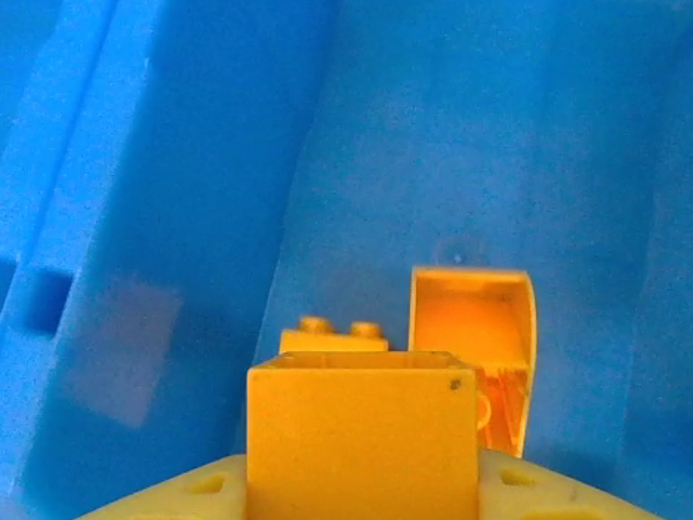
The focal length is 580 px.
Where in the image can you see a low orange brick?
(336, 337)

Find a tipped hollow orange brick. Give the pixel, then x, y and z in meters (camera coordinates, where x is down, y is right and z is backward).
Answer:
[477, 340], at (0.022, 0.036, -0.158)

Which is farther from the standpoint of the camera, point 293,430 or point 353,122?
point 353,122

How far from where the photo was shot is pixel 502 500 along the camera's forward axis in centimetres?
7.3

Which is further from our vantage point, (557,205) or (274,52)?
(557,205)

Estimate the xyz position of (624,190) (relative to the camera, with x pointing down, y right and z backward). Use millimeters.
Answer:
(-24, 97, -200)

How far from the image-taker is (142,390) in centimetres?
12.7

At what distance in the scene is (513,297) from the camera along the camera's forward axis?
158mm

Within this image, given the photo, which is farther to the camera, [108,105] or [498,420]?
[498,420]

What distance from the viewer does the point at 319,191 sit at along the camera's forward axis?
0.695ft

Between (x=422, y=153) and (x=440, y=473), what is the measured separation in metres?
0.152

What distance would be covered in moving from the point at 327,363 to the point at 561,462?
0.130 m

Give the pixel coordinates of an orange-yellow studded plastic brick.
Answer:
(360, 458)

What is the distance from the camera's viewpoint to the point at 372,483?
0.247 feet

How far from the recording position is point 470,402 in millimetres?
75

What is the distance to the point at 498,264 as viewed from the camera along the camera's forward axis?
7.83 inches

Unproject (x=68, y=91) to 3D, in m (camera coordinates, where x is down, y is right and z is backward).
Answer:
(-0.031, -0.051, -0.106)

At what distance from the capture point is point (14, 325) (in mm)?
98

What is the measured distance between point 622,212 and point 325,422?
16.1 cm

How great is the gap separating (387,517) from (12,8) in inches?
10.41
